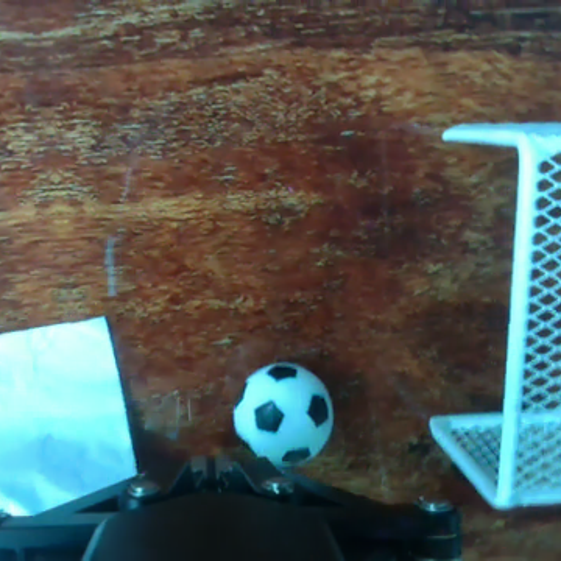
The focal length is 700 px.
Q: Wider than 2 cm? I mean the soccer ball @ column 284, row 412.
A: Yep.
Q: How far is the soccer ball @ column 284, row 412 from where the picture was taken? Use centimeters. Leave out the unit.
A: 24.0
